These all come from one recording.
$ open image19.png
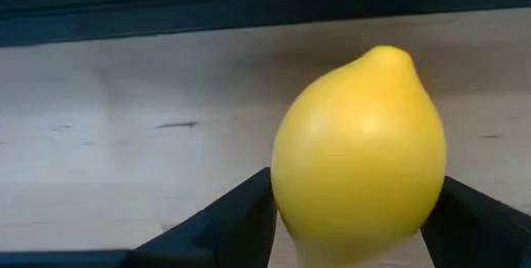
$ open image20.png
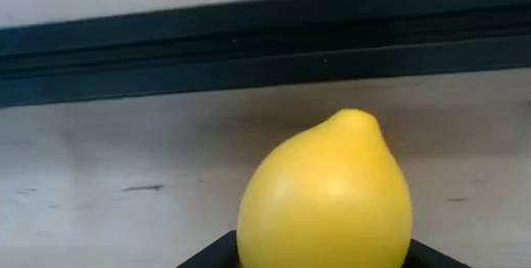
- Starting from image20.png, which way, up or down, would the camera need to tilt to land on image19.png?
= down
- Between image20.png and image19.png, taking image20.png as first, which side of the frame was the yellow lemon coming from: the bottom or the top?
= the bottom
